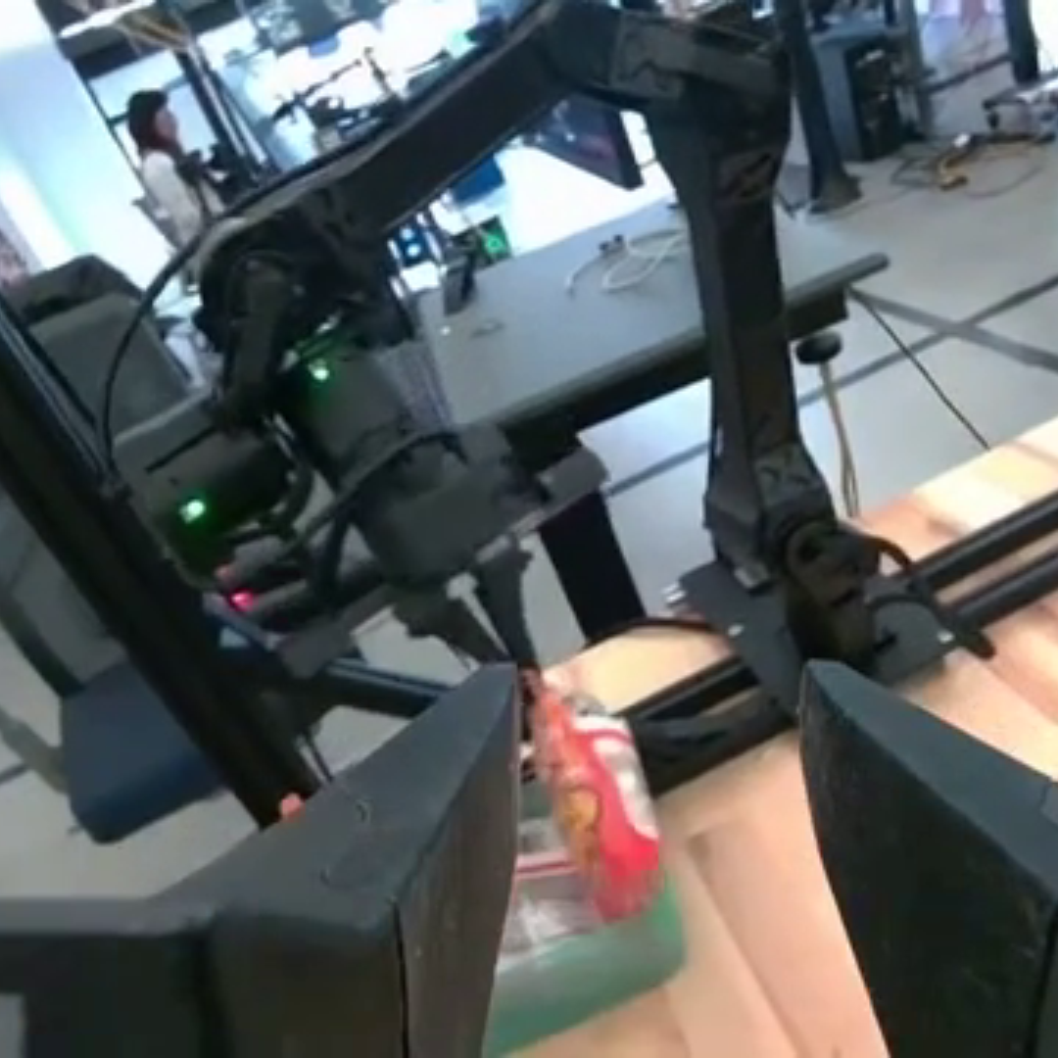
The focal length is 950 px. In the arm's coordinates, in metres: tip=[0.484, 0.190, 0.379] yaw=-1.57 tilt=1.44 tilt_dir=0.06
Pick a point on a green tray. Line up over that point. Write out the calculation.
Green tray: at (618, 918)
Spot straight below the gripper: below the image
Offset right in the image ≈ -0.120 m
Offset up in the image ≈ 0.259 m
Image right, in the arm's axes = (cos(yaw), sin(yaw)) = (cos(-1.57), sin(-1.57)) = (0.001, -1.000)
Image up, in the arm's axes = (-sin(yaw), cos(yaw)) = (1.000, 0.001)
Move = offset right * image right + offset up * image up = -0.120 * (0.001, -1.000) + 0.259 * (1.000, 0.001) = (0.259, 0.120) m
Goal = tip + move = (0.484, 0.190) + (0.259, 0.120) = (0.743, 0.310) m
Length of the move = sqrt(0.259^2 + 0.120^2) = 0.285 m
Lined up before moving (within 0.02 m)? 0.285 >= 0.02, so no
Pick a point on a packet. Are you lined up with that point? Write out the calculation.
Packet: at (589, 794)
Spot straight below the gripper: below the image
Offset right in the image ≈ -0.110 m
Offset up in the image ≈ 0.281 m
Image right, in the arm's axes = (cos(yaw), sin(yaw)) = (cos(-1.57), sin(-1.57)) = (0.001, -1.000)
Image up, in the arm's axes = (-sin(yaw), cos(yaw)) = (1.000, 0.001)
Move = offset right * image right + offset up * image up = -0.110 * (0.001, -1.000) + 0.281 * (1.000, 0.001) = (0.281, 0.110) m
Goal = tip + move = (0.484, 0.190) + (0.281, 0.110) = (0.765, 0.300) m
Length of the move = sqrt(0.281^2 + 0.110^2) = 0.302 m
Lined up (within 0.02 m)? 0.302 >= 0.02, so no
